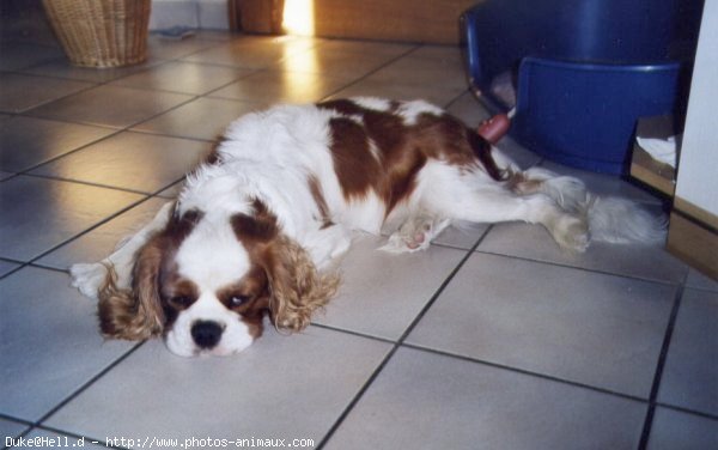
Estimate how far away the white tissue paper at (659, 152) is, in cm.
231.8
